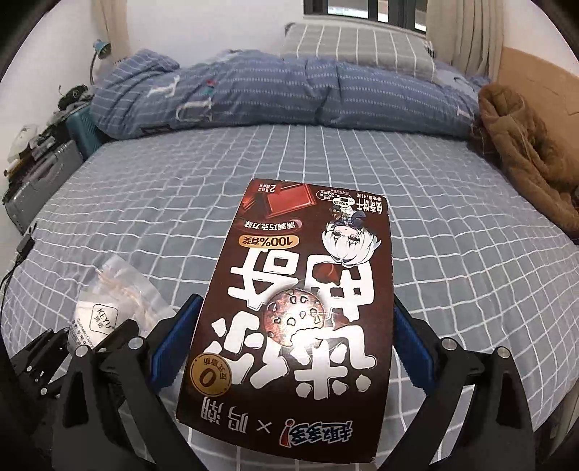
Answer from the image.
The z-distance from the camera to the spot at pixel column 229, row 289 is 100mm.
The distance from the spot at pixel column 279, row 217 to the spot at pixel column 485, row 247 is 357mm.
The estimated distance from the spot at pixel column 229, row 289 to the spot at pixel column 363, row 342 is 66mm.
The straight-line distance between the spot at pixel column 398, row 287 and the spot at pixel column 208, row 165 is 448mm.
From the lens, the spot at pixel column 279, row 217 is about 123mm away.
